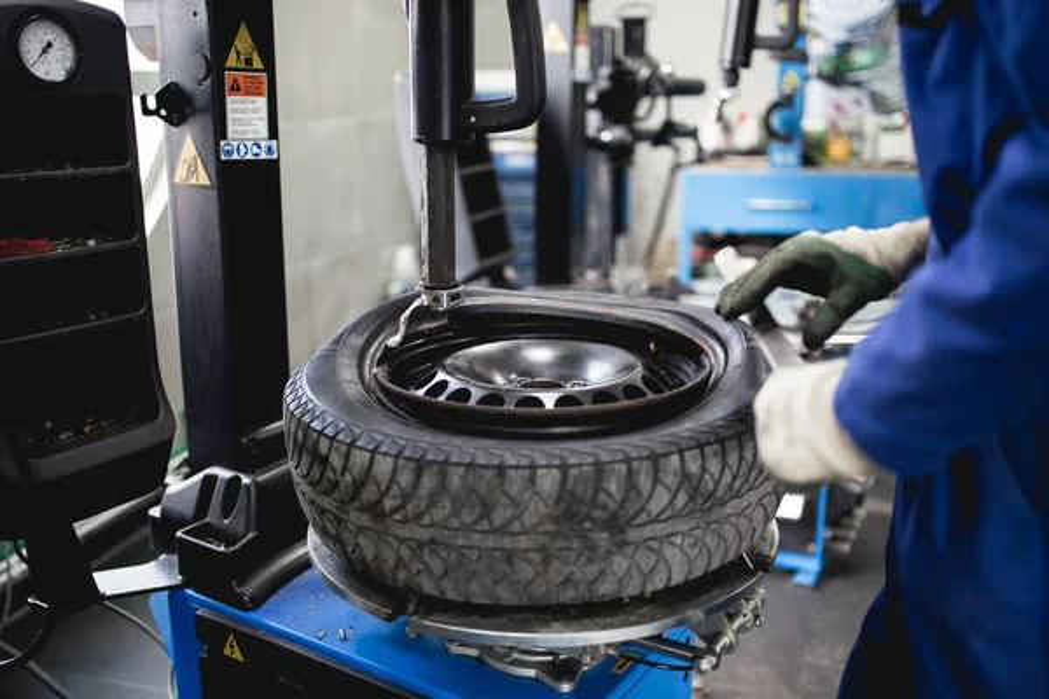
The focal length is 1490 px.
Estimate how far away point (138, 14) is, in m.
2.202
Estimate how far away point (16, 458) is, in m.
1.867
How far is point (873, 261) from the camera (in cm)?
182.1
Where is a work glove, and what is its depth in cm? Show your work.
Position in the image: (831, 273)
Endpoints: (715, 308), (927, 245)
Apparent span = √((927 - 715)² + (308 - 245)²) = 221 px
Actual span ≈ 26.8 cm
Depth = focal length × actual span / apparent span = 1490 × 26.8 / 221 = 180.7 cm
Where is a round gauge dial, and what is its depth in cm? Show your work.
Position in the image: (48, 49)
Endpoints: (28, 21), (67, 79)
Apparent span = √((67 - 28)² + (79 - 21)²) = 70 px
Actual span ≈ 8.5 cm
Depth = focal length × actual span / apparent span = 1490 × 8.5 / 70 = 180.9 cm
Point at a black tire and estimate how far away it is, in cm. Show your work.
Position in the image: (527, 484)
Endpoints: (296, 474), (778, 495)
Apparent span = √((778 - 296)² + (495 - 474)²) = 482 px
Actual span ≈ 51.7 cm
Depth = focal length × actual span / apparent span = 1490 × 51.7 / 482 = 159.8 cm
